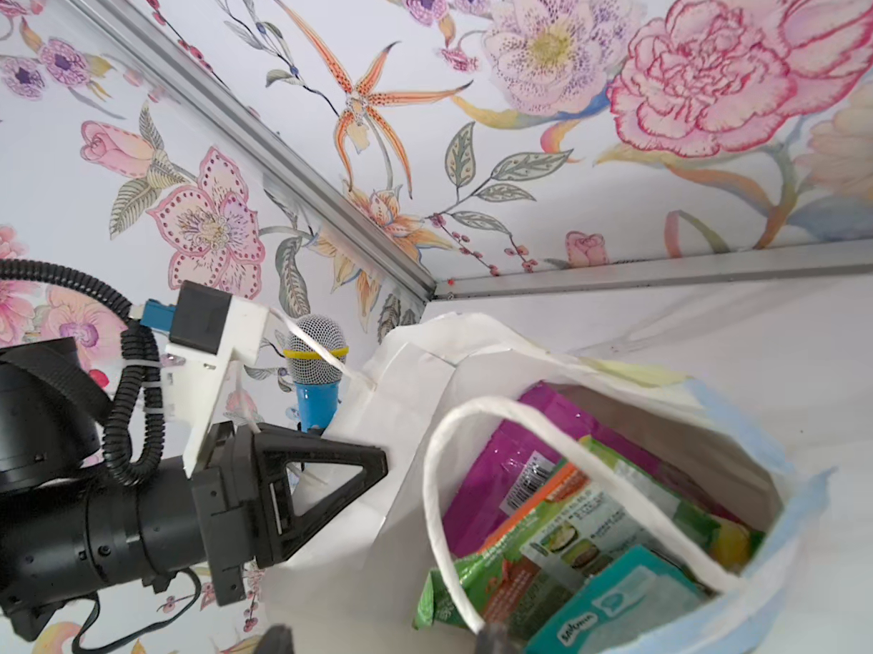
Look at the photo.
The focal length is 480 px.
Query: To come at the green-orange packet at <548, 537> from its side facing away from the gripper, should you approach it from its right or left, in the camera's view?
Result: right
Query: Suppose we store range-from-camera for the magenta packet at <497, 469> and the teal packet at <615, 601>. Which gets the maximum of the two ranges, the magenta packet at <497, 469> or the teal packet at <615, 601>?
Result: the magenta packet
